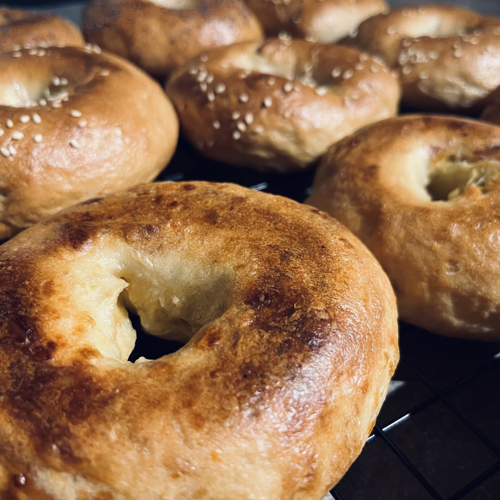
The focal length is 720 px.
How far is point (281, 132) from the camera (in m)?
0.313
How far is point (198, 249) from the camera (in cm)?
23.4
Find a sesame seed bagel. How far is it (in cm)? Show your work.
Position in the image: (278, 101)
Opposite edges: (178, 109), (398, 91)
Size in the image = √((398 - 178)² + (109 - 91)²) = 221 px
Physical size ≈ 10.0 cm
Depth = focal length × physical size / size in the image = 720 × 10.0 / 221 = 32.6 cm
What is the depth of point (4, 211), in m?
0.279
